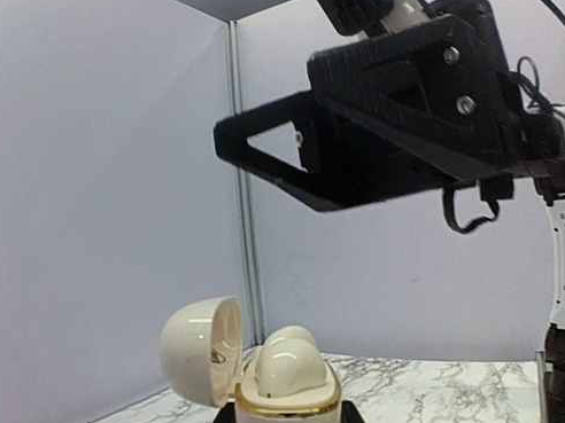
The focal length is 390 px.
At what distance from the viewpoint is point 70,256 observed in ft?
2.08

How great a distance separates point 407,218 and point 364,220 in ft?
0.34

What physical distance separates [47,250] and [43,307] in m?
0.10

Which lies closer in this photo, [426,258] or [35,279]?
[35,279]

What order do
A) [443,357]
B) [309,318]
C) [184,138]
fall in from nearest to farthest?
1. [443,357]
2. [184,138]
3. [309,318]

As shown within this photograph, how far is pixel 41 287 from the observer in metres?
0.58

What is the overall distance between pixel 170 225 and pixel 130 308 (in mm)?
211

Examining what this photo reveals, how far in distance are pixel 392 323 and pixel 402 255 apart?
167 millimetres

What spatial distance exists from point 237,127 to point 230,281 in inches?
34.23

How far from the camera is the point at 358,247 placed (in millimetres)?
902

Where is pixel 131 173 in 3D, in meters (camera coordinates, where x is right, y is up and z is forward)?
(-0.316, 0.080, 0.768)

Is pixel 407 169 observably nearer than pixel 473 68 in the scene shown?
No

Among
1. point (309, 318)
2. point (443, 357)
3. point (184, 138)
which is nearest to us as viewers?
point (443, 357)

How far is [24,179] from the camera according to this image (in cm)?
56.9

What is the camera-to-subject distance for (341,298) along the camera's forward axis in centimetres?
93.1

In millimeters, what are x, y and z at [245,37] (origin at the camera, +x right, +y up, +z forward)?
(-109, 508, 1050)

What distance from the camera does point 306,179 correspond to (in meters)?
0.19

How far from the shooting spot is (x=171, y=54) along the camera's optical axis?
0.88 m

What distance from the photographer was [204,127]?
971 millimetres

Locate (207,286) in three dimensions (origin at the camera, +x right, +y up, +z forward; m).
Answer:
(-0.184, -0.182, 0.923)

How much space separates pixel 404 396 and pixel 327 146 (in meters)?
0.59

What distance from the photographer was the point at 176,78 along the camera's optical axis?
0.89 meters

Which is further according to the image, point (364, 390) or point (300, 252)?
point (300, 252)
